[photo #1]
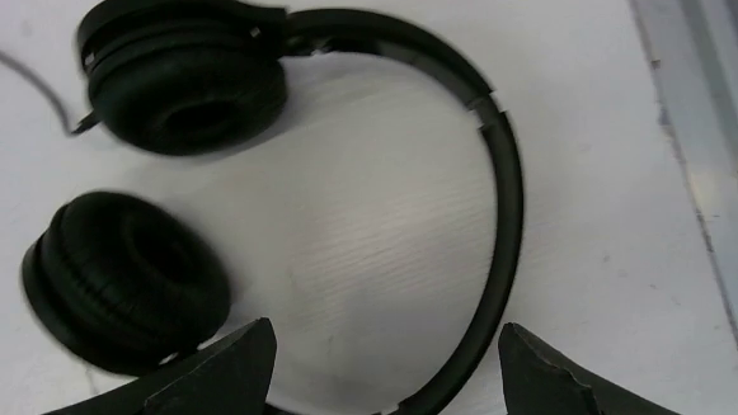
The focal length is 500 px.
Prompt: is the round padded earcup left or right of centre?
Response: Left

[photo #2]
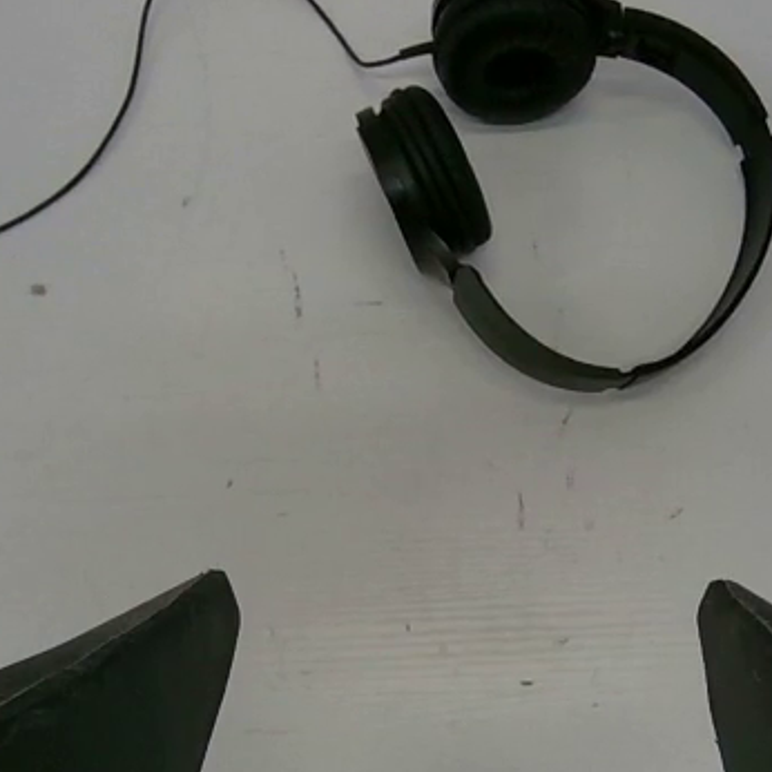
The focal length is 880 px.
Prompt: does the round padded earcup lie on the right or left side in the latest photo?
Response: Right

